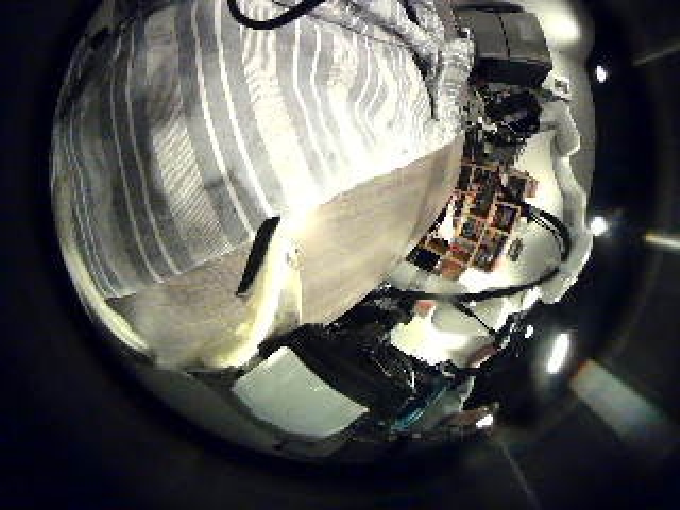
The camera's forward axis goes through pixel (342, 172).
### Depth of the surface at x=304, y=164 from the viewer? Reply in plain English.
In this image, the depth of the surface at x=304, y=164 is roughly 104 millimetres.

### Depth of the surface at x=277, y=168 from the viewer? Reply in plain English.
In this image, the depth of the surface at x=277, y=168 is roughly 92 millimetres.

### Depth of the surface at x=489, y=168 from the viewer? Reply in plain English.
In this image, the depth of the surface at x=489, y=168 is roughly 1584 millimetres.

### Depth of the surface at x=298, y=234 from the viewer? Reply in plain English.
In this image, the depth of the surface at x=298, y=234 is roughly 140 millimetres.

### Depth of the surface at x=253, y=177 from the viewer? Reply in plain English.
In this image, the depth of the surface at x=253, y=177 is roughly 83 millimetres.

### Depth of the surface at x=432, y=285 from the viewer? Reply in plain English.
In this image, the depth of the surface at x=432, y=285 is roughly 368 millimetres.

